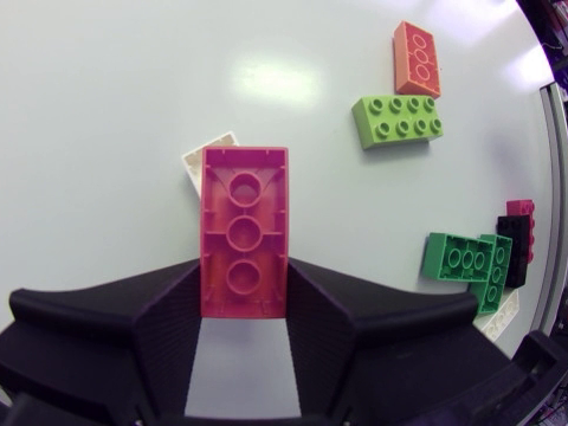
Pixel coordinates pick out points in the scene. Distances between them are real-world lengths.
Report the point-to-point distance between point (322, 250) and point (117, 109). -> Approx. 0.167 metres
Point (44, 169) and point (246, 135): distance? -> Approx. 0.156 metres
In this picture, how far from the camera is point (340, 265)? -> Approx. 0.169 metres
